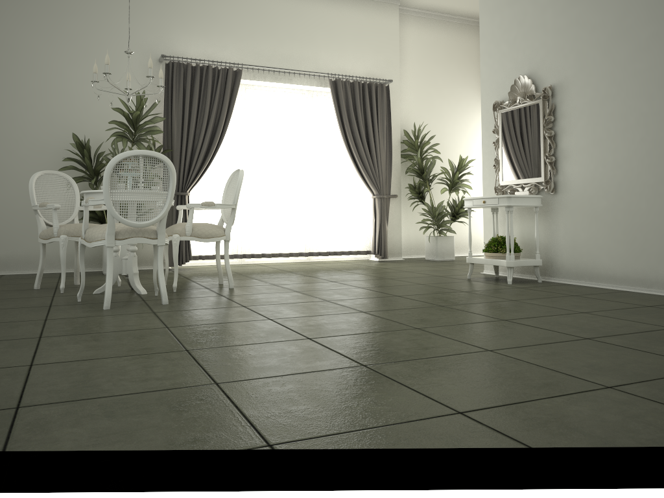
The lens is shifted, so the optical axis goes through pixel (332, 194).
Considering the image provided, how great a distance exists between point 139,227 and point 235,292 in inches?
42.9

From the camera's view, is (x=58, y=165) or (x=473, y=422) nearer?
(x=473, y=422)

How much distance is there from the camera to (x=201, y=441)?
4.86ft

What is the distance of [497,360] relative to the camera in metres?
2.32

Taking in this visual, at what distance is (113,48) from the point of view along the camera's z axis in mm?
7075

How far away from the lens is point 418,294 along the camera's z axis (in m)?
4.48

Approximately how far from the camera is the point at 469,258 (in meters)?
5.66

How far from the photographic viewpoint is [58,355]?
8.07ft

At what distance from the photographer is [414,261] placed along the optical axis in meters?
8.17

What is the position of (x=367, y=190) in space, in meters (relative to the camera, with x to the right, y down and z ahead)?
(0.52, -0.06, 8.30)

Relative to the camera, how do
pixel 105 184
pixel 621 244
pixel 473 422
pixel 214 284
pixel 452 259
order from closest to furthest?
pixel 473 422 < pixel 105 184 < pixel 621 244 < pixel 214 284 < pixel 452 259

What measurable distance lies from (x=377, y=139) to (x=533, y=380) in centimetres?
635

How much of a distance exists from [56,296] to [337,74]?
4914 millimetres

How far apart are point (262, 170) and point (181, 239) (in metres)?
3.03

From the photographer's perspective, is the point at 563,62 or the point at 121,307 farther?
the point at 563,62

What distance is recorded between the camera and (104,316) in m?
3.49

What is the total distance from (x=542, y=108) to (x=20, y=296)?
4818 millimetres

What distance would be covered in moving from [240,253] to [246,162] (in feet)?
4.00

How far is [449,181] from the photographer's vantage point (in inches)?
339

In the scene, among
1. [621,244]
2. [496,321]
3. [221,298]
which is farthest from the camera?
[621,244]

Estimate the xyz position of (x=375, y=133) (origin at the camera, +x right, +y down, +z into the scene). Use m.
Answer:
(0.63, -0.88, 8.22)

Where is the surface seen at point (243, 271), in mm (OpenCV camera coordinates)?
(-1037, 896, 6709)

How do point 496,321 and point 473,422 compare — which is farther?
point 496,321
